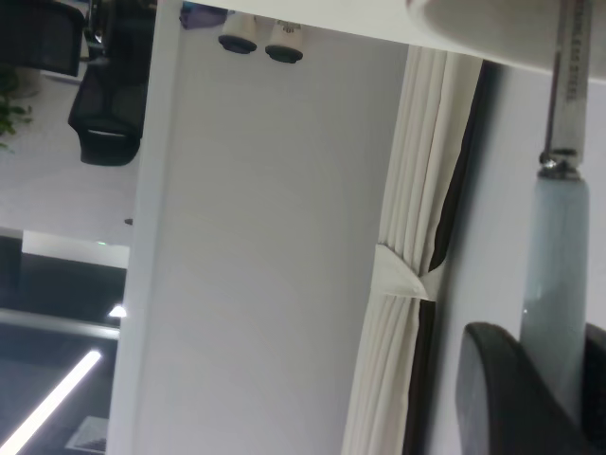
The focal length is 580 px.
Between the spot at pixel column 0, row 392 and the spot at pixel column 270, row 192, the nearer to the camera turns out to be the spot at pixel column 270, row 192.
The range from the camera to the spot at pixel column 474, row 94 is 1012mm.
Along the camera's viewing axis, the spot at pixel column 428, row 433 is 1072mm out.
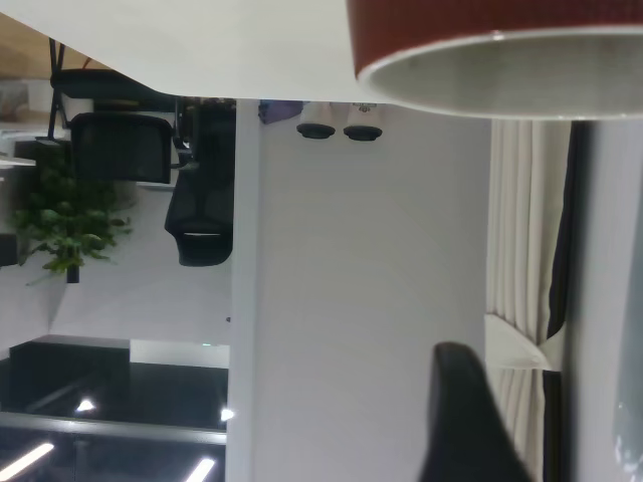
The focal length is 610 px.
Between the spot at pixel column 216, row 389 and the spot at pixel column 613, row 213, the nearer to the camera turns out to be the spot at pixel column 613, row 213.
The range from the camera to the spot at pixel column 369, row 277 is 1239mm.
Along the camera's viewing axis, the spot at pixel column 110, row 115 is 2239mm out.
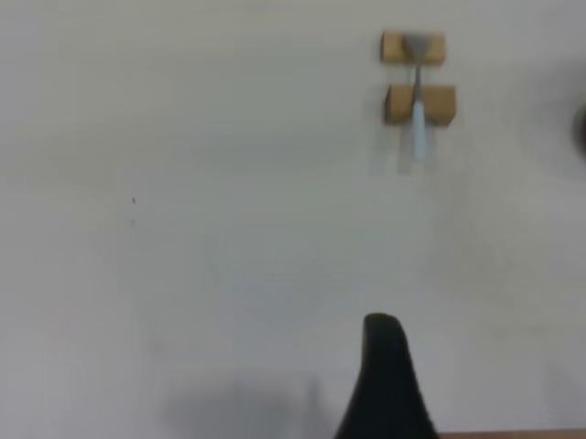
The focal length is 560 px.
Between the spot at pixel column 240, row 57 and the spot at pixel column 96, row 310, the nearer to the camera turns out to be the spot at pixel column 96, row 310.
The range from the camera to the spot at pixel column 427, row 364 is 469mm.
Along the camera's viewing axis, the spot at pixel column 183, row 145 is 527mm out.
